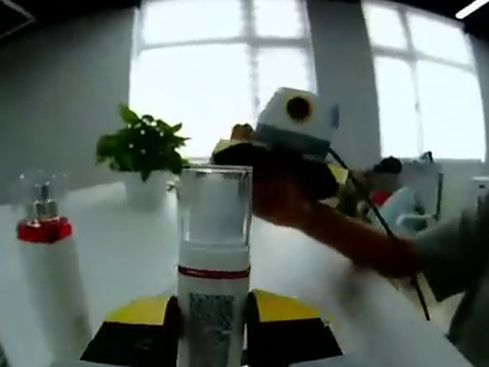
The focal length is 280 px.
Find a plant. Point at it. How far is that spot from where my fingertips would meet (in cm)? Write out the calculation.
Where the fingertips would meet: pixel (199, 275), depth ≈ 12.4 cm
Plant: pixel (145, 145), depth ≈ 96.6 cm
Forward = object depth - fingertip depth = 96.6 - 12.4 = 84.2 cm
Right of the fingertips ≈ -20.7 cm
Down from the fingertips ≈ -13.4 cm
Distance = √(forward² + right² + down²) = √(84.2² + (-20.7)² + (-13.4)²) = 87.7 cm
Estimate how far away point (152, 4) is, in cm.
249.5
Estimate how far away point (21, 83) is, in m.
2.633
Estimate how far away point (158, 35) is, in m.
2.497
